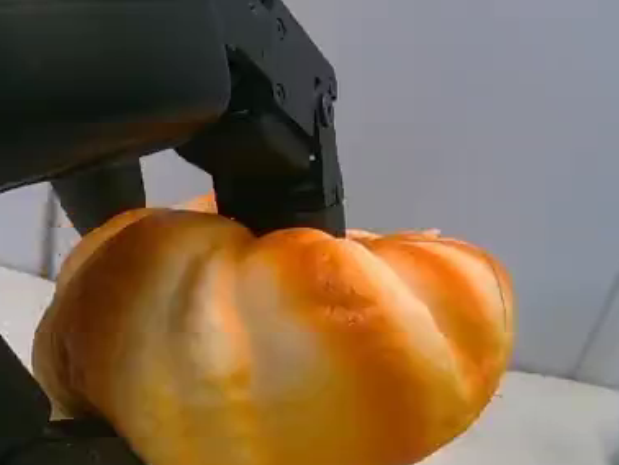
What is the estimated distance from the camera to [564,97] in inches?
15.87

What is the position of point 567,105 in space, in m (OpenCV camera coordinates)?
(0.151, -0.074, 0.405)

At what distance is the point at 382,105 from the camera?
0.41 metres

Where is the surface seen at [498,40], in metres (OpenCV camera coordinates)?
(0.107, -0.110, 0.392)

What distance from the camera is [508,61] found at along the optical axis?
1.299ft

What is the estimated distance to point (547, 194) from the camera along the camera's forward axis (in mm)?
424

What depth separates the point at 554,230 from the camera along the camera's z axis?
17.02 inches

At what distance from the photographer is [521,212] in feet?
1.40

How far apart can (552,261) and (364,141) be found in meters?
0.15

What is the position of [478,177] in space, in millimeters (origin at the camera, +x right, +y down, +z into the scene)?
(105, -34, 420)

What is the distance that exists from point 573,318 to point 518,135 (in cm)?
13.7

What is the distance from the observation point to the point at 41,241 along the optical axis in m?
0.45

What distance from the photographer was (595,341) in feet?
1.52

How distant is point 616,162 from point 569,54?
0.243 feet

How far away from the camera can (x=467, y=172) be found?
0.42 metres

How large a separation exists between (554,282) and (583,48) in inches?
5.83

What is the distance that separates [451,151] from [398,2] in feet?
0.31

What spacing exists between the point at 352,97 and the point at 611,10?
0.486ft
